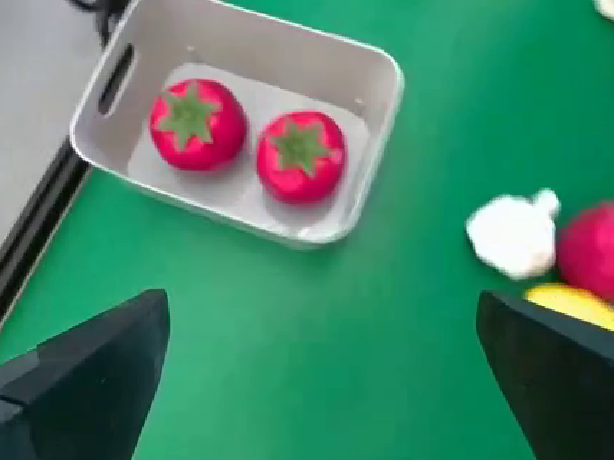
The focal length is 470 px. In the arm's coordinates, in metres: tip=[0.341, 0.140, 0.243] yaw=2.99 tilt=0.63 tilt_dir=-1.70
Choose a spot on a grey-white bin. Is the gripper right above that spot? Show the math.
Grey-white bin: at (364, 91)
Where the gripper would land: (304, 355)
Gap right in the image ≈ 0.047 m
Gap up in the image ≈ 0.194 m
Image right, in the arm's axes = (cos(yaw), sin(yaw)) = (cos(2.99), sin(2.99)) = (-0.989, 0.151)
Image up, in the arm's axes = (-sin(yaw), cos(yaw)) = (-0.151, -0.989)
Move = gap right × image right + gap up × image up = 0.047 × (-0.989, 0.151) + 0.194 × (-0.151, -0.989) = (-0.076, -0.185) m
New position = tip + move = (0.341, 0.140) + (-0.076, -0.185) = (0.265, -0.045) m
Length of the move = √((-0.076)² + (-0.185)²) = 0.200 m
Lined up (within 0.02 m)? 0.200 ≥ 0.02, so no
